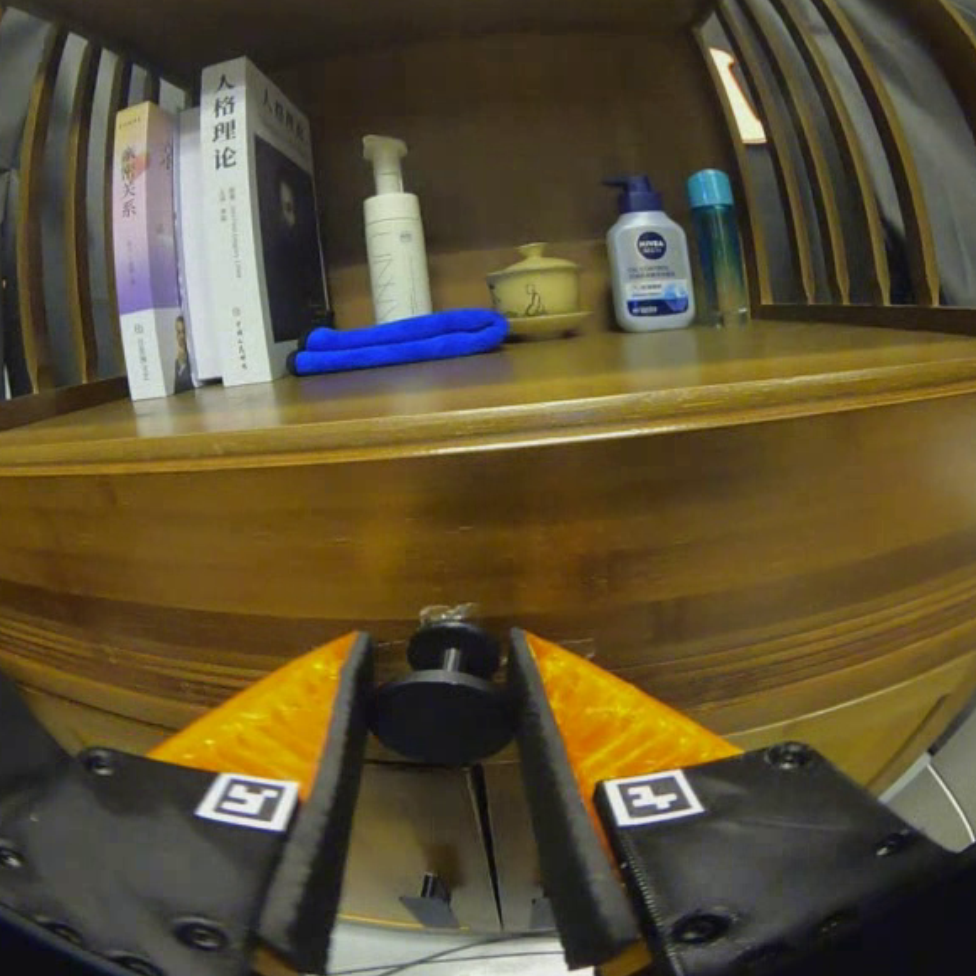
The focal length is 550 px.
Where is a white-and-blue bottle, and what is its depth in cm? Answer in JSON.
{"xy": [645, 241], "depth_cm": 37.9}
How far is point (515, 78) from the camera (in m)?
0.432
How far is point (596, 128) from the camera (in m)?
0.436
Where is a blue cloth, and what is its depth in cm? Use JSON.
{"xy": [451, 334], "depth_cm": 34.7}
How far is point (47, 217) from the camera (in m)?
0.285
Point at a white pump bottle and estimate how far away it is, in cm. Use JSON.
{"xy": [391, 207], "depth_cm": 38.4}
